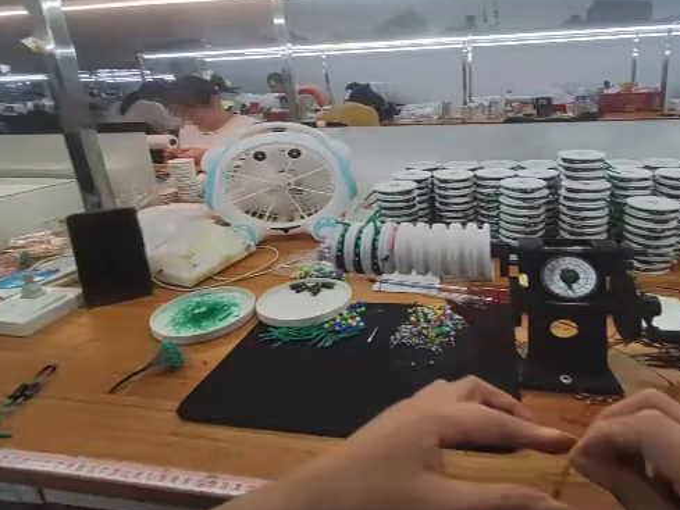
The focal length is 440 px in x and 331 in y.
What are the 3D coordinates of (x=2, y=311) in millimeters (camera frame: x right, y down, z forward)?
(-427, 79, 699)

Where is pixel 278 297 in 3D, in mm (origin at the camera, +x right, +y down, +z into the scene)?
(-78, 67, 660)

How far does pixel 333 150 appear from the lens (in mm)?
785

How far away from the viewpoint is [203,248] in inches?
29.57

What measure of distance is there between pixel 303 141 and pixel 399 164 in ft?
0.619

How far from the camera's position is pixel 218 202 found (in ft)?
2.721

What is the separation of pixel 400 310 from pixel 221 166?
460 millimetres

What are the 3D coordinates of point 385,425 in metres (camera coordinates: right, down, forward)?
(0.024, 0.101, 0.247)

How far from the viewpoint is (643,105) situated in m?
2.475

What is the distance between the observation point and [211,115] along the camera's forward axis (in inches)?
65.91

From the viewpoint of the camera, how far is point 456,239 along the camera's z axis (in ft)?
1.828

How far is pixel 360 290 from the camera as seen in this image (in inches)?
25.53

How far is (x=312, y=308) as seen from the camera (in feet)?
2.044

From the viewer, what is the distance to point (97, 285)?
0.709 meters
